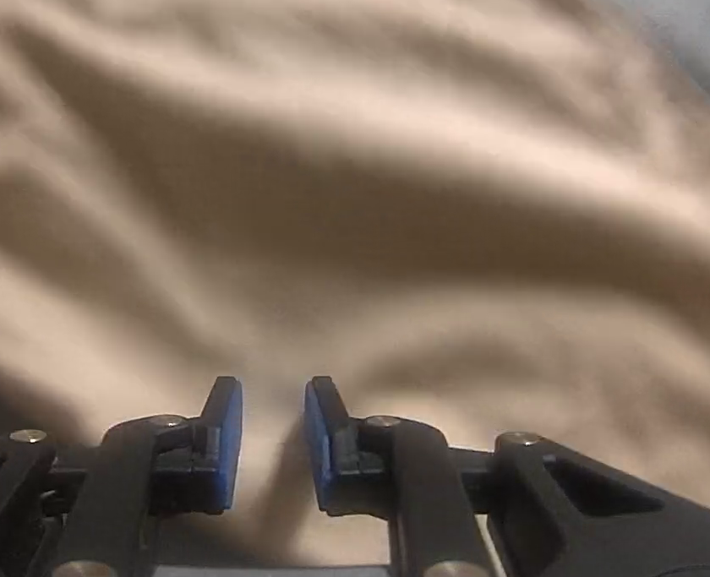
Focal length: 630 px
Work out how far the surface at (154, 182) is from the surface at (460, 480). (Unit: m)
Roughly 0.115 m

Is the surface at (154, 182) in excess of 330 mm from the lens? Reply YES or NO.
NO

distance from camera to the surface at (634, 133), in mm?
Roughly 209 mm

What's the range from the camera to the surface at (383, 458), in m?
Roughly 0.095 m

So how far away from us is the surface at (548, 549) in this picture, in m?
Roughly 0.070 m

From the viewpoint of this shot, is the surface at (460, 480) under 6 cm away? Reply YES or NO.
NO

